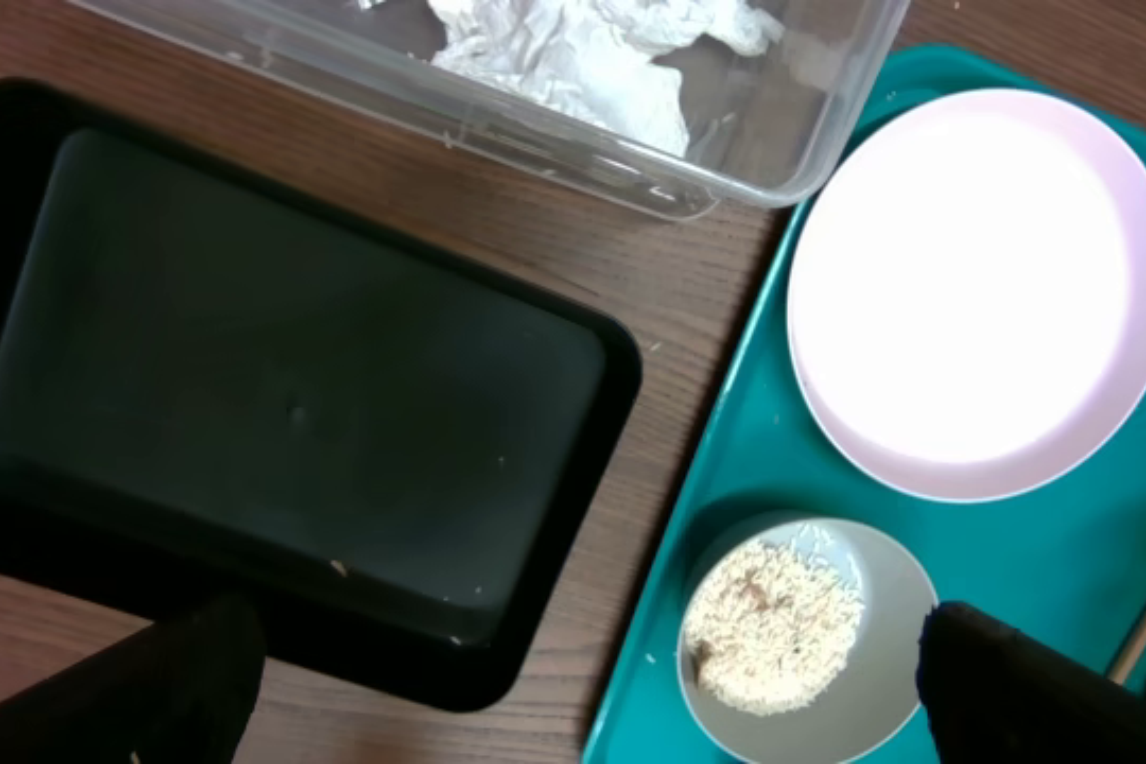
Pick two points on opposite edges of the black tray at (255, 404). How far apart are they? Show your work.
Physical span ≈ 19.6 cm
Edge pixels: (148, 617), (317, 202)
Apparent span = sqrt((317 - 148)^2 + (617 - 202)^2) = 448 px
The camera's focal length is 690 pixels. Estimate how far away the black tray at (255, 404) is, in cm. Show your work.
Depth = focal length * physical span / apparent span = 690 * 19.6 / 448 = 30.2 cm
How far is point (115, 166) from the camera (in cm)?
28.6
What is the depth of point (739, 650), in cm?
32.8
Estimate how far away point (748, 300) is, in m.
0.325
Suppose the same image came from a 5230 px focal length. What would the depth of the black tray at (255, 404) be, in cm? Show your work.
Depth = focal length * physical span / apparent span = 5230 * 19.6 / 448 = 228.8 cm
